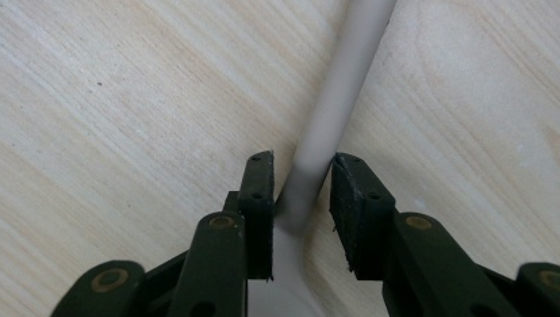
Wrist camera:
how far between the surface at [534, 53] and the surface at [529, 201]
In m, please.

0.059

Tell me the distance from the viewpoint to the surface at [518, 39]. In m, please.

0.111

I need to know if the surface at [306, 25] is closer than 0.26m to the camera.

Yes.

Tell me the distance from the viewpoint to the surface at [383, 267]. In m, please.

0.076

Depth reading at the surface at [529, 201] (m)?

0.123

